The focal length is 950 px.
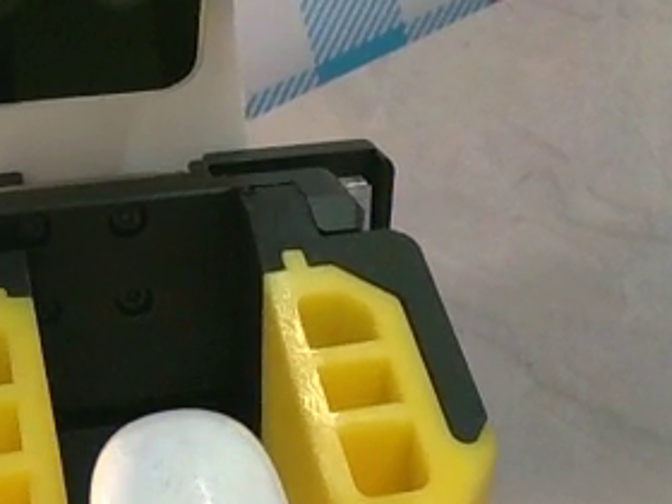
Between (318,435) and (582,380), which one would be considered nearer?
(318,435)

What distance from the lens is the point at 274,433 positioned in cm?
14.2

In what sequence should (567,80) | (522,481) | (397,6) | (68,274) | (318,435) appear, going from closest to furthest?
(318,435), (68,274), (522,481), (567,80), (397,6)

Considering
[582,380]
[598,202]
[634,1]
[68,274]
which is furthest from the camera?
[634,1]

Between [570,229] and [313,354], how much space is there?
1.553 ft

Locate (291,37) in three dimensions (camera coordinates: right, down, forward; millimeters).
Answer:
(-40, -183, 826)

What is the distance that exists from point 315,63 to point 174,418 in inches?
30.69

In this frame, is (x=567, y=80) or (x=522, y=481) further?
(x=567, y=80)

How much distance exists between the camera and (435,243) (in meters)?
0.602

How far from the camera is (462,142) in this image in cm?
68.1

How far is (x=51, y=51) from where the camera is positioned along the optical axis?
131mm

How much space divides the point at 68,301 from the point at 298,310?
0.044 metres

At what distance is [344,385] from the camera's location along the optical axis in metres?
0.132

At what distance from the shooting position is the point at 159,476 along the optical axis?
8.5cm

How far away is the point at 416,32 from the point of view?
88.2 centimetres

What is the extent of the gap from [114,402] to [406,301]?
2.38 inches

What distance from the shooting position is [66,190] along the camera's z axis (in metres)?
0.155

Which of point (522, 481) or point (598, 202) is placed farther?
point (598, 202)

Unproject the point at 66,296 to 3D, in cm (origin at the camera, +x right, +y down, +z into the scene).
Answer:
(-4.6, 0.7, 15.6)

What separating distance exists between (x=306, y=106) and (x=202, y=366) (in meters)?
0.618

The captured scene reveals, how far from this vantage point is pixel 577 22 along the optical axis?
770 millimetres

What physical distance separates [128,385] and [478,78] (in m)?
0.611

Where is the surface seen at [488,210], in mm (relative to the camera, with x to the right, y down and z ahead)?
(94, -25, 615)
